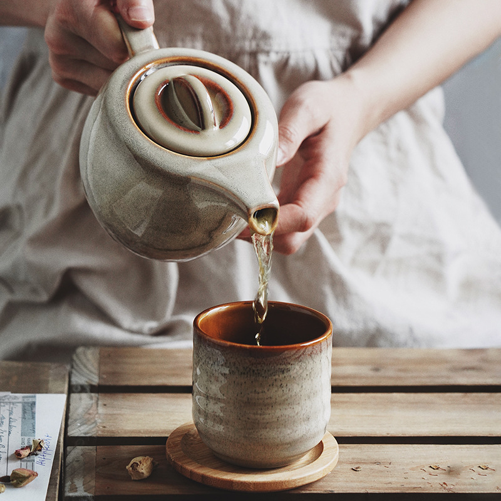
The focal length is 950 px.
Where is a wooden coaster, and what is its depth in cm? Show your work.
Pixel: (242, 476)
Opposite edges: (168, 458), (330, 470)
Span in pixels = sqrt((330 - 168)^2 + (470 - 458)^2) = 162 px
Physical span: about 9.8 cm
Distance from the camera = focal length * physical span / span in pixels = 950 * 9.8 / 162 = 57.5 cm
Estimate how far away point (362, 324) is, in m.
0.83
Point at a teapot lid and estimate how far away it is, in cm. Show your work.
Pixel: (191, 111)
Opposite edges: (134, 92), (249, 128)
Span in pixels = sqrt((249 - 134)^2 + (128 - 92)^2) = 121 px
Physical span: about 6.8 cm
Distance from the camera = focal length * physical span / span in pixels = 950 * 6.8 / 121 = 53.4 cm
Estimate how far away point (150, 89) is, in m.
0.55
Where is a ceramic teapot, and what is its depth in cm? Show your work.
Pixel: (179, 151)
Opposite edges: (151, 29), (198, 256)
Span in pixels = sqrt((198 - 151)^2 + (256 - 29)^2) = 232 px
Physical span: about 13.2 cm
Distance from the camera = focal length * physical span / span in pixels = 950 * 13.2 / 232 = 54.1 cm
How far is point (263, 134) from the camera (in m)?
0.55
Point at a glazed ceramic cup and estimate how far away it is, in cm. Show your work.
Pixel: (261, 382)
Opposite edges: (258, 468), (268, 302)
Span in pixels = sqrt((268 - 258)^2 + (468 - 302)^2) = 166 px
Physical span: about 9.6 cm
Distance from the camera = focal length * physical span / span in pixels = 950 * 9.6 / 166 = 54.9 cm
